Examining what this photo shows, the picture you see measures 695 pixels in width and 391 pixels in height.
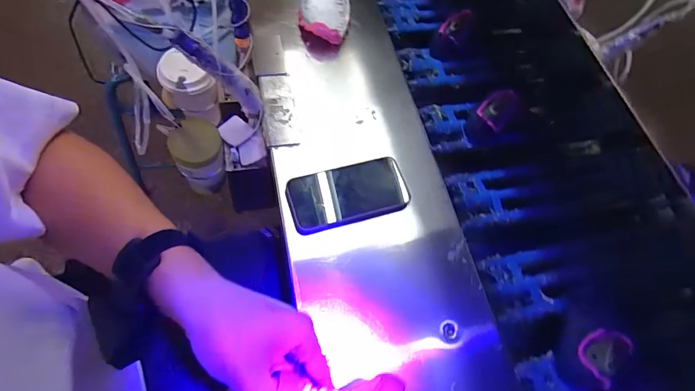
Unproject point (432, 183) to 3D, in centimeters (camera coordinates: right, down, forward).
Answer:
(12.8, -1.8, 56.7)

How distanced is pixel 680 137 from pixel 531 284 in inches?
22.19

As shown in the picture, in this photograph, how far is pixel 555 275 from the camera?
0.565 metres

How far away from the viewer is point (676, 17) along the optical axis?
2.042ft

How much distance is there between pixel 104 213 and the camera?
345mm

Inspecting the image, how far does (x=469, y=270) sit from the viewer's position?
1.667 feet

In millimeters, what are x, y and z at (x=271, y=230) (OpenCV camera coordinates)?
(-133, 61, 656)

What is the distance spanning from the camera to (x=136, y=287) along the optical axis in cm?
29.0

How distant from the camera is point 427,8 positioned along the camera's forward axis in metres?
0.823

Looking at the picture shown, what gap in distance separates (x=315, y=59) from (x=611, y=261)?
0.605 m

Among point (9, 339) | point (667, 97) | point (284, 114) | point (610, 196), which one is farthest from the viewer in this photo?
point (667, 97)

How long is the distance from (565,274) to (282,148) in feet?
1.526

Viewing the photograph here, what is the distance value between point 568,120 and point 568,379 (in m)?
0.552

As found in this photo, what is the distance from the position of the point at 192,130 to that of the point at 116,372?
349mm

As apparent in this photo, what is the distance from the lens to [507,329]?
0.515 m

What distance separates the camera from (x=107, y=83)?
905 mm

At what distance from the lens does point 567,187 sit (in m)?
0.646

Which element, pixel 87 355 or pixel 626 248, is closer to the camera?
pixel 87 355

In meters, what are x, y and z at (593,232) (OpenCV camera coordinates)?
(0.405, 0.062, 0.619)

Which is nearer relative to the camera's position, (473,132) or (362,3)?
(473,132)

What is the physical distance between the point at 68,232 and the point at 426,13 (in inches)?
29.63

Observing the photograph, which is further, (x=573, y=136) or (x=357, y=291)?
(x=573, y=136)

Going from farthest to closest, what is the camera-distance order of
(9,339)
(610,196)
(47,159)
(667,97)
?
(667,97) → (610,196) → (47,159) → (9,339)
